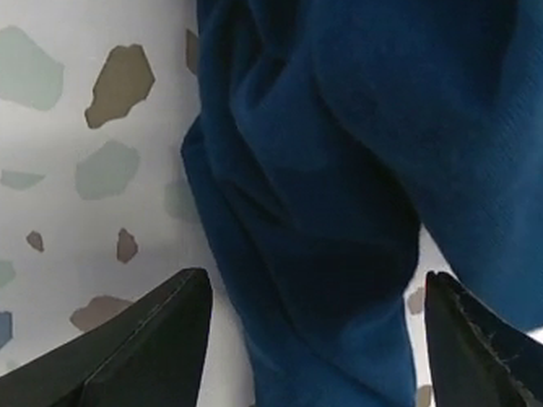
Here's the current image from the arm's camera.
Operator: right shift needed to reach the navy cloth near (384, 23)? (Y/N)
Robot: Y
